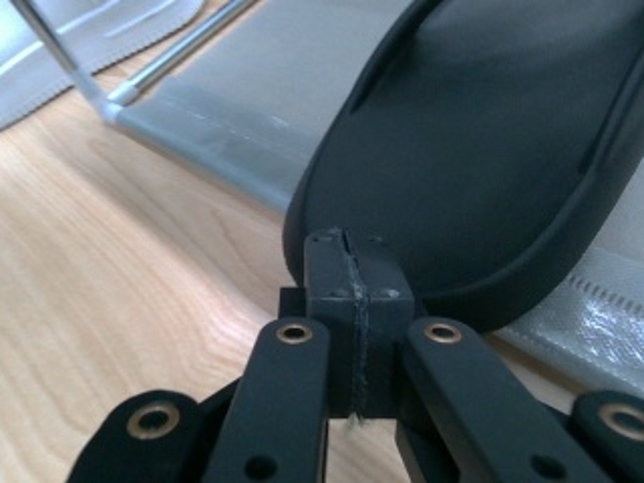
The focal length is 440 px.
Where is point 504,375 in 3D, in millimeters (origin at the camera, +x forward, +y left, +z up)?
(63, -26, -19)

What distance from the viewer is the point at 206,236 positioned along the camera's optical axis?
192mm

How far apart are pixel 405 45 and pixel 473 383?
0.466 feet

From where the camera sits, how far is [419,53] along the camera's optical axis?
168 mm

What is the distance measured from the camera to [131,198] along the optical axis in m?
0.219

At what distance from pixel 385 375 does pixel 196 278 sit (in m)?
0.118

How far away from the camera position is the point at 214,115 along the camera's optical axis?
0.757 ft

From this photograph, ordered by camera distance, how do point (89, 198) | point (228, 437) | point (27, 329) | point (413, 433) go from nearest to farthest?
point (228, 437), point (413, 433), point (27, 329), point (89, 198)

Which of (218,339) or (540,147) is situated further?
(218,339)

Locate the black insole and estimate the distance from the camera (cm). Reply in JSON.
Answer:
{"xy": [506, 151], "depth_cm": 13.3}

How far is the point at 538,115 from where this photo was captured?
13.9 cm

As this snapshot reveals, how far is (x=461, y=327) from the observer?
7.6cm

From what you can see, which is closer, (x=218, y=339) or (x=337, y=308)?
(x=337, y=308)

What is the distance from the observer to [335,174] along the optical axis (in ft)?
0.470

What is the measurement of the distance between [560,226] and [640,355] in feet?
0.142

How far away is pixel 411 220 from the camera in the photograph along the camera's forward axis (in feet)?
0.413

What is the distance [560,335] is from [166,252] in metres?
0.154

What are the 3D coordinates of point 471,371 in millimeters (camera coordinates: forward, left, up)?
(64, -22, -19)
